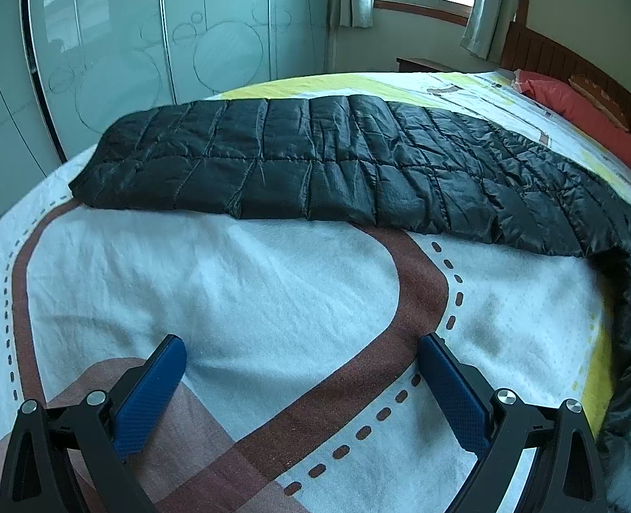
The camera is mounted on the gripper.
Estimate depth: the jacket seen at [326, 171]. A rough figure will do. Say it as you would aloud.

six inches

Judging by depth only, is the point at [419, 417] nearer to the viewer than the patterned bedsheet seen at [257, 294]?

yes

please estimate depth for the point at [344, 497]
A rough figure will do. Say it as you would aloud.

three inches

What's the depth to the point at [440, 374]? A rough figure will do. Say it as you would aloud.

three inches

